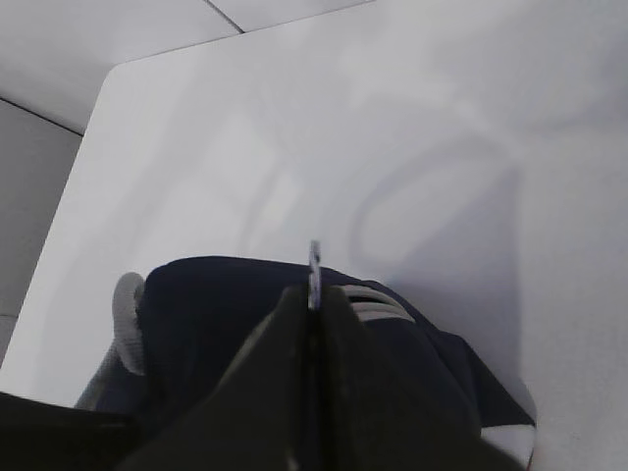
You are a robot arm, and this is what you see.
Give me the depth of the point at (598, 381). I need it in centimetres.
26 centimetres
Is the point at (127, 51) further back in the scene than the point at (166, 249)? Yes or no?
yes
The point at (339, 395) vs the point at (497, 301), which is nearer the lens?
the point at (339, 395)
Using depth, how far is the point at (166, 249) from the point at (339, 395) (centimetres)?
47 centimetres
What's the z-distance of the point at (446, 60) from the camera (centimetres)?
38 centimetres
